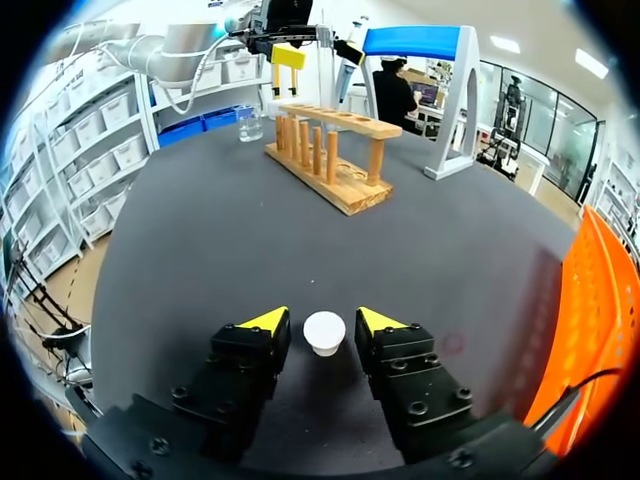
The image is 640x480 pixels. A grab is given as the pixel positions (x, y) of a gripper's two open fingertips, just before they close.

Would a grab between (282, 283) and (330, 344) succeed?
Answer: No

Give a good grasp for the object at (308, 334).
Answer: [[289, 343], [359, 339]]

